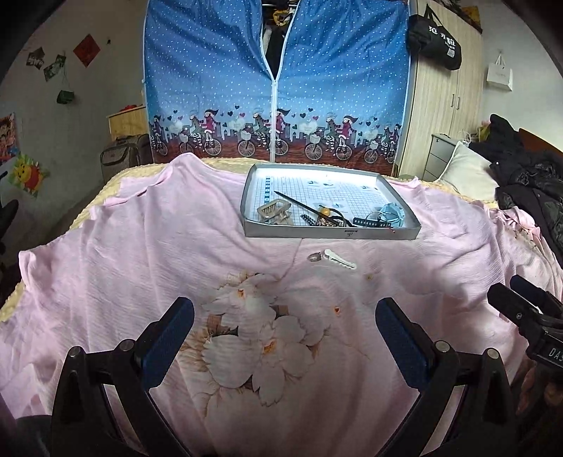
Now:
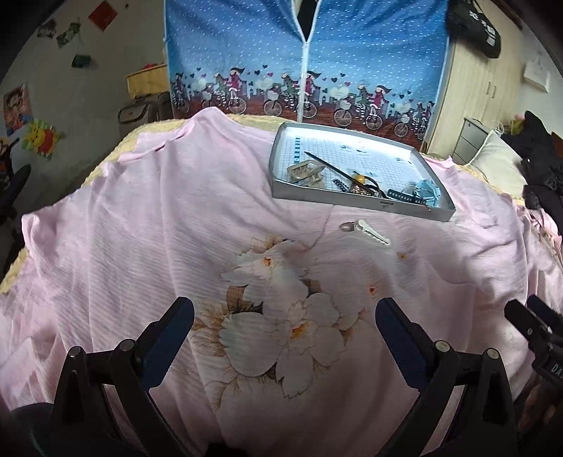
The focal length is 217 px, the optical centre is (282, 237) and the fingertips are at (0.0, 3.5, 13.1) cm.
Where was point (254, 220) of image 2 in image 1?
[229, 258]
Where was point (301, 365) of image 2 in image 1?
[273, 376]
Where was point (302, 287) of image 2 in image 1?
[271, 312]
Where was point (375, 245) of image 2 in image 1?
[341, 271]
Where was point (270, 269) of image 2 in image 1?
[243, 299]
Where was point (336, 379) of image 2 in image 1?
[308, 388]
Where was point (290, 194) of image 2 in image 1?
[261, 232]
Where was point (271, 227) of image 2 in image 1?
[245, 264]
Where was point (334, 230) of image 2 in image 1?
[302, 261]
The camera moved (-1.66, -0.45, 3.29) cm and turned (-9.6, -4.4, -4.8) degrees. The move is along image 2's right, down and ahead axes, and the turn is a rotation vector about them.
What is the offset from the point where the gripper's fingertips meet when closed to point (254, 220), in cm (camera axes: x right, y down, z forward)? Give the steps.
Same point in image 1: (229, 258)
Lens distortion: small
Without the rotation = (229, 258) rotated by (9.6, 4.4, 4.8) degrees = (246, 218)
Disparity in x = 246 − 254 = -8 px, too small to triangulate
Estimated depth ≈ 27.4 cm
Right of the camera = (x − centre x) × depth / focal length = (254 − 282) × 27.4 / 217 = -3.5 cm
Down from the camera = (y − centre y) × depth / focal length = (220 − 237) × 27.4 / 217 = -2.1 cm
Offset = (right, down, depth) − fingertips = (-3.5, -2.1, 27.4) − (0.0, 3.5, 13.1) = (-3.5, -5.6, 14.3) cm
Between the fingers? no
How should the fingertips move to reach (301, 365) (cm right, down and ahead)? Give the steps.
Same point in image 1: (273, 376)
Lens distortion: too large to triangulate
Estimated depth ≈ 13.7 cm
Right of the camera ≈ 1.3 cm
Down from the camera ≈ 9.3 cm
Offset = (right, down, depth) − fingertips = (1.3, 9.3, 13.7) − (0.0, 3.5, 13.1) = (1.3, 5.8, 0.6) cm
Between the fingers? no
